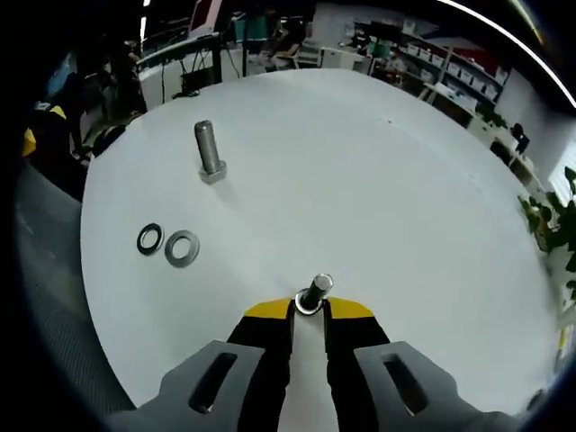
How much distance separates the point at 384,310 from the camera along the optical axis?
13.3cm

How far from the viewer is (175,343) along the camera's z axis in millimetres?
98

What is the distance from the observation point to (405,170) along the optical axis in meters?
0.251

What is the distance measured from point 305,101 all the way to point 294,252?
35.4 cm

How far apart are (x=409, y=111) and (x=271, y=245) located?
593 millimetres

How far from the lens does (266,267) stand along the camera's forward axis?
0.148 meters

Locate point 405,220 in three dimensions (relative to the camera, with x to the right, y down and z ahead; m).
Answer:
(0.117, 0.005, 0.193)

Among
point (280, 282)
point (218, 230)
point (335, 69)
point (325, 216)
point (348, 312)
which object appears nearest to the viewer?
point (348, 312)

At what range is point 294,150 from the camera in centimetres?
24.4

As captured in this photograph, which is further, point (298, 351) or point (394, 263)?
point (394, 263)

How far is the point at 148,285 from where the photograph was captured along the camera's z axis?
0.393 ft

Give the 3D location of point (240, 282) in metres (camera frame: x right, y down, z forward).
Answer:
(-0.047, 0.052, 0.137)

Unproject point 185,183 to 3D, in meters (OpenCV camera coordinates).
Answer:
(-0.135, -0.038, 0.193)

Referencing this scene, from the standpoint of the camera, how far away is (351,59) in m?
2.685

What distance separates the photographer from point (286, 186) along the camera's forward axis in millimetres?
202

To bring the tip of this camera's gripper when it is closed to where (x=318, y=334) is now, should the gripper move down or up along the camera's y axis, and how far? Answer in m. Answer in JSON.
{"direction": "down", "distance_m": 0.032}

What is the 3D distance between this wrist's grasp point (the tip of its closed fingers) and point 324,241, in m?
0.052

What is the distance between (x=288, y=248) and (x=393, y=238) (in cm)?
10.6

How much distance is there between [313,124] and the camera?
29.8cm

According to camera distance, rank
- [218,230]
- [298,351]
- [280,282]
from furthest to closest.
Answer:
[218,230] > [280,282] > [298,351]

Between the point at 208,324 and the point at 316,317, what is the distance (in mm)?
82

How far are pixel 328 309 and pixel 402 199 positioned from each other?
180 mm

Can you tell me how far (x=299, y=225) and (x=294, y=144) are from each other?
134mm

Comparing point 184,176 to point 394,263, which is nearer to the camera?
point 394,263

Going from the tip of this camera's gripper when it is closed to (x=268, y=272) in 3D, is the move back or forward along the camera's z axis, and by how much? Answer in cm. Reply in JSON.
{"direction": "forward", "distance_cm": 1.8}

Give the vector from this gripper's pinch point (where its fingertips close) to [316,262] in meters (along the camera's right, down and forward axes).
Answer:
(0.001, -0.016, 0.027)
